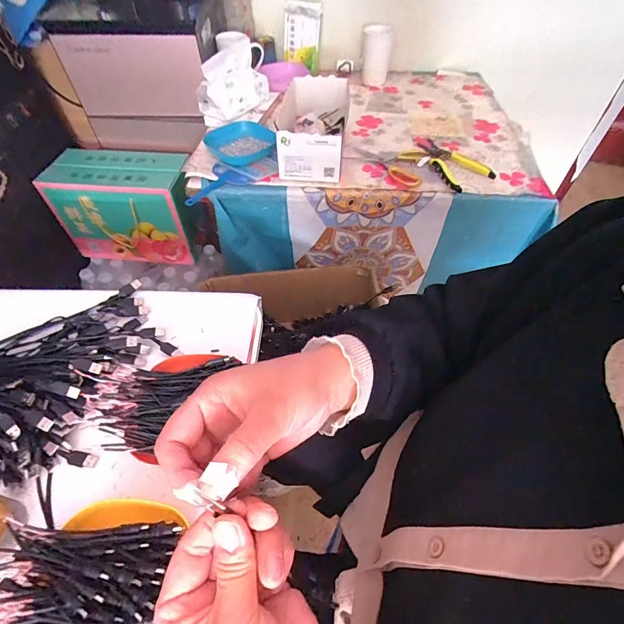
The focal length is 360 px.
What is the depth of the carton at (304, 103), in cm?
74.2
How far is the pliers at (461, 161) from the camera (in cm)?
73.5
